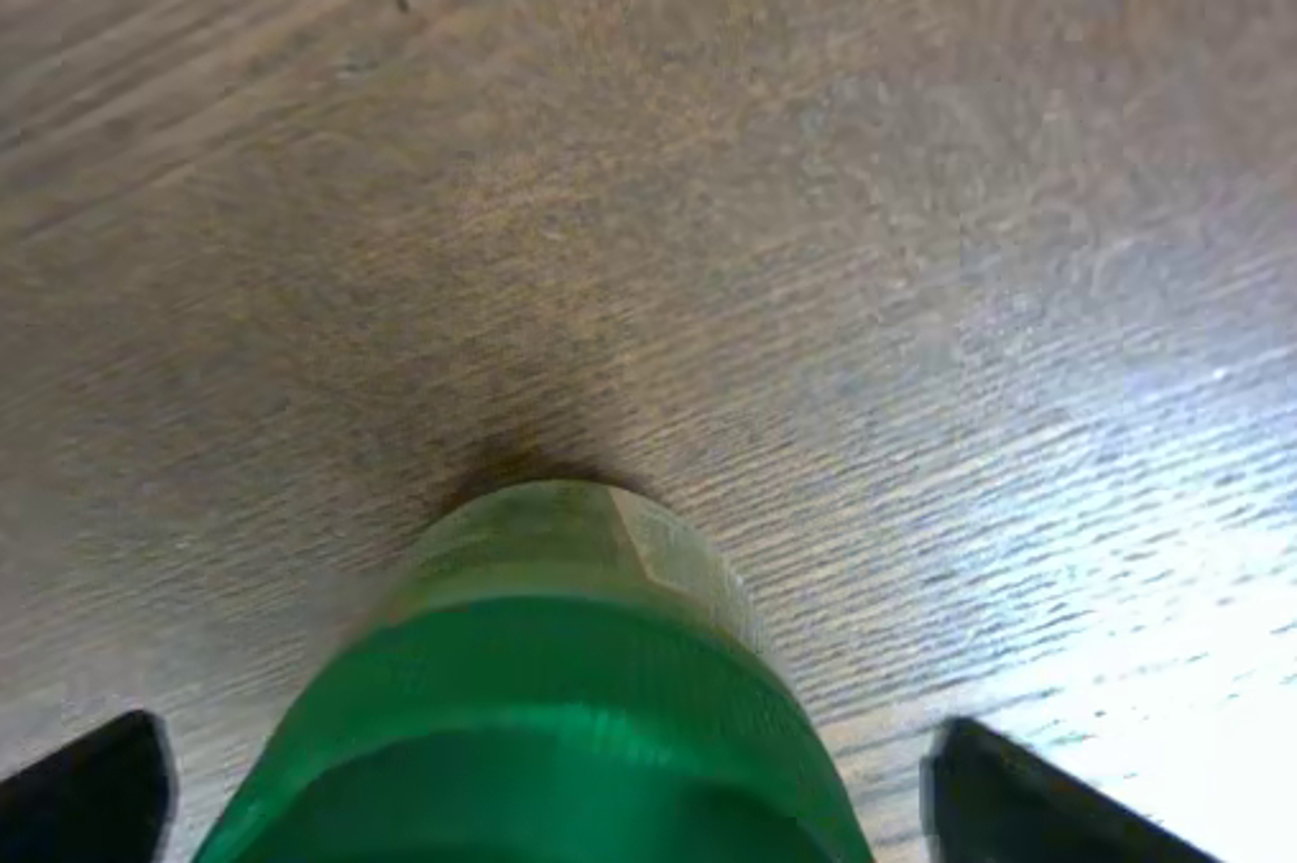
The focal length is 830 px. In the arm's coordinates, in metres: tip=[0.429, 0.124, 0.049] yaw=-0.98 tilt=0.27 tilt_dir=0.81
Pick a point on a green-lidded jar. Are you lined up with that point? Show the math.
Green-lidded jar: at (542, 762)
Going straight down, the gripper lands at: (563, 600)
Offset right in the picture ≈ 0.001 m
Offset up in the picture ≈ 0.015 m (measured parallel to the ground, though from here the point appears below the landing spot)
Picture right, in the arm's axes = (cos(yaw), sin(yaw)) = (cos(-0.98), sin(-0.98)) = (0.557, -0.830)
Picture up, in the arm's axes = (-sin(yaw), cos(yaw)) = (0.830, 0.557)
Move = offset right × picture right + offset up × picture up = 0.001 × (0.557, -0.830) + 0.015 × (0.830, 0.557) = (0.013, 0.008) m
Goal = tip + move = (0.429, 0.124) + (0.013, 0.008) = (0.442, 0.132) m
Length of the move = √(0.013² + 0.008²) = 0.015 m
Lined up (within 0.02 m)? 0.015 < 0.02, so yes
